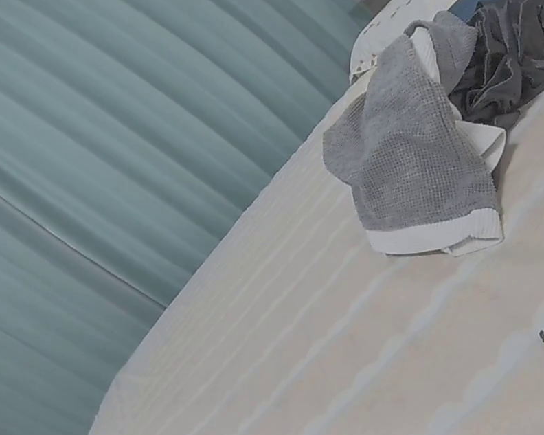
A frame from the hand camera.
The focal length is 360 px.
Estimate the camera's range to pixel <28, 119>. Answer: 143.0 centimeters
I'm trying to figure out if pixel <209, 362> or pixel <341, 289> is closer to the camera. Which? Answer: Pixel <341, 289>
distance camera pixel <376, 90> Answer: 32.3 centimeters
Can you estimate how far pixel <209, 362> is from pixel <376, 90>? Answer: 45.5 centimeters
